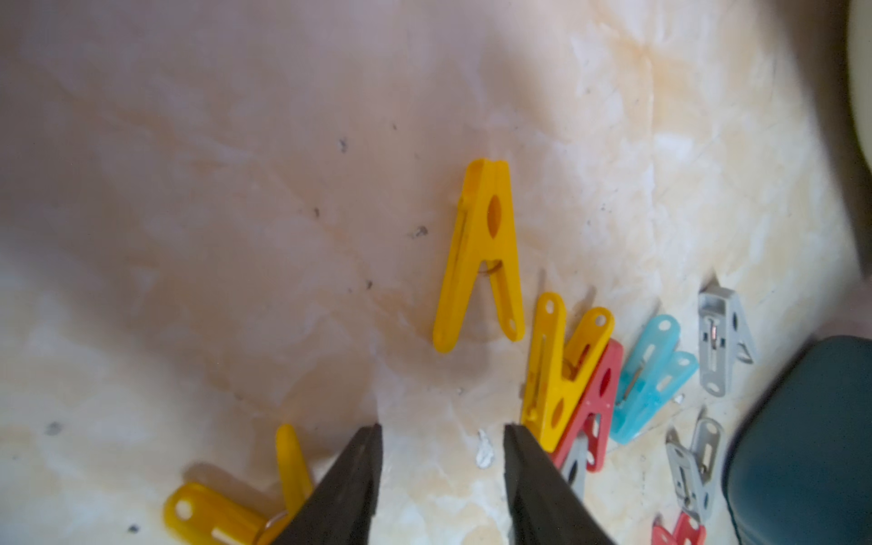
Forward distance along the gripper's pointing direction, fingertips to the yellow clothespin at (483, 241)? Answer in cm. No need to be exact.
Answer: 2 cm.
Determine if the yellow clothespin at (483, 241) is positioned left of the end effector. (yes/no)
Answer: No.
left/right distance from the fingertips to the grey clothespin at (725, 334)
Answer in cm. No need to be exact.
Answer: Right 14 cm.
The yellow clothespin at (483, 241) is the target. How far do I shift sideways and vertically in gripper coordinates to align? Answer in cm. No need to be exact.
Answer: Right 1 cm, then up 5 cm.
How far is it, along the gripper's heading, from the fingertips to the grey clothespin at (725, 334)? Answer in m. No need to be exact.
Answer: 0.06 m.
